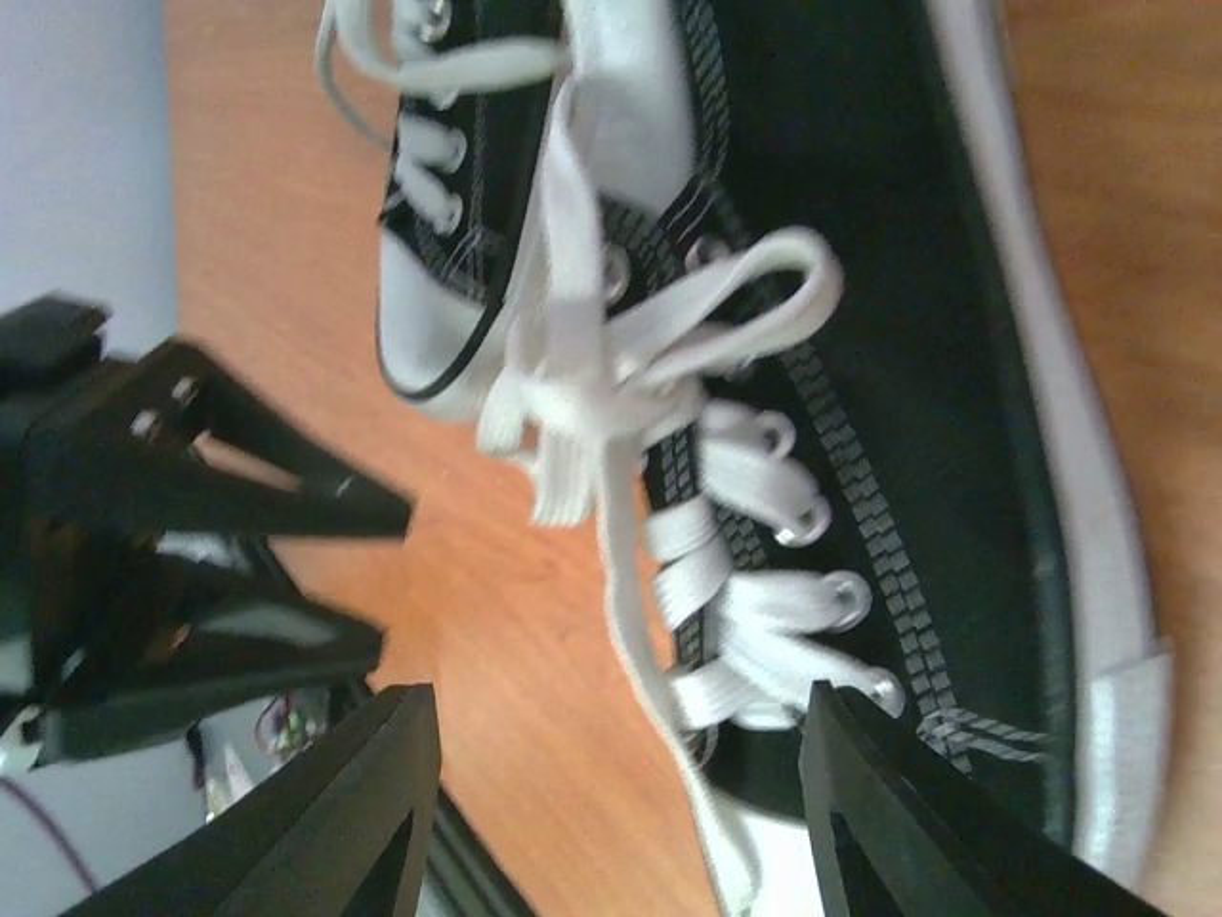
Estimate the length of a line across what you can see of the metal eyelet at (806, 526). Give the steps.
Actual size ≈ 1.1 cm
Edges: (783, 545), (829, 508)
Apparent size = √((829 − 783)² + (545 − 508)²) = 59 px
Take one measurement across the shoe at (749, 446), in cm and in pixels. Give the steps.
Actual size ≈ 9.6 cm
Edges: (537, 505), (1080, 355)
Apparent size = √((1080 − 537)² + (505 − 355)²) = 563 px
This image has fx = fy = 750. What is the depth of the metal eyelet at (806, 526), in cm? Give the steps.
Depth = focal length × actual size ÷ apparent size = 750 × 1.1 ÷ 59 = 14.0 cm
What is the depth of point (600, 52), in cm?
14.5
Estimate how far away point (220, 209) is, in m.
0.51
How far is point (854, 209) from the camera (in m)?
0.13
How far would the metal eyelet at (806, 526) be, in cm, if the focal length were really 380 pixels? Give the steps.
Depth = focal length × actual size ÷ apparent size = 380 × 1.1 ÷ 59 = 7.1 cm
